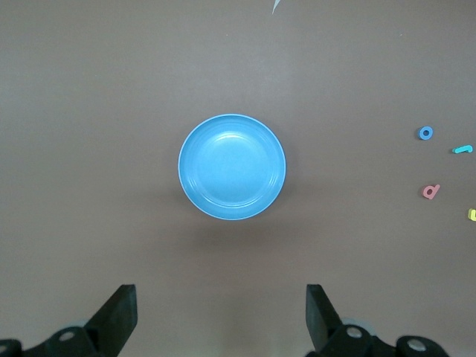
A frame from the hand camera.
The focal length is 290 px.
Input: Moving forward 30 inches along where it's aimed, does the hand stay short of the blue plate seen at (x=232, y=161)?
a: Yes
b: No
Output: b
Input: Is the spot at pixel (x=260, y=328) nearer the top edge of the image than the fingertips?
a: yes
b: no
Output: b
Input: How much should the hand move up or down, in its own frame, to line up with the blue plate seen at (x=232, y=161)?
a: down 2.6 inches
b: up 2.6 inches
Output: b
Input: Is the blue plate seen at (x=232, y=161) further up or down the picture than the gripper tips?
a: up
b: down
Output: a
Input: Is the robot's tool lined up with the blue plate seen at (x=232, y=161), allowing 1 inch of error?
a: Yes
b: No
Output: b
